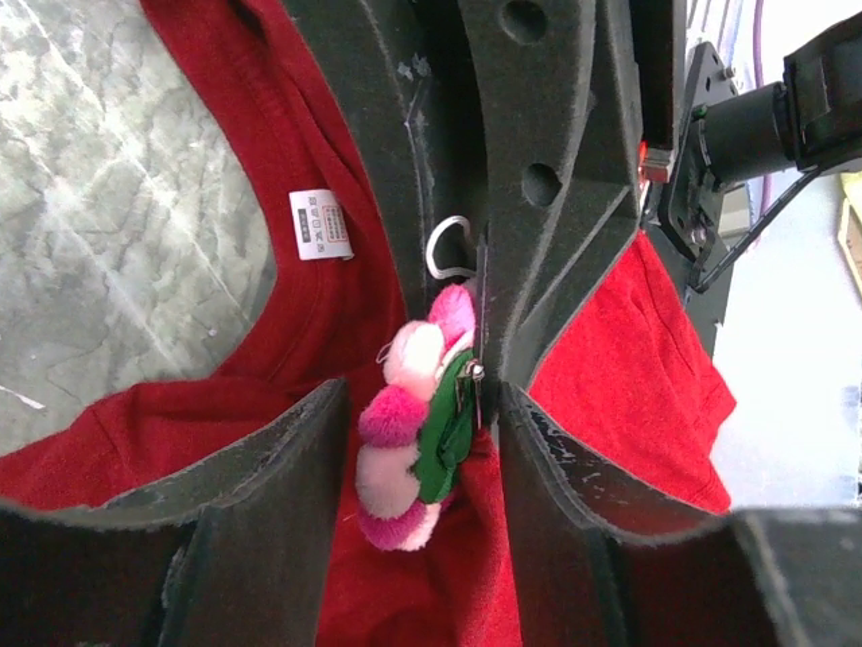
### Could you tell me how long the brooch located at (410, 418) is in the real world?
Roughly 65 millimeters

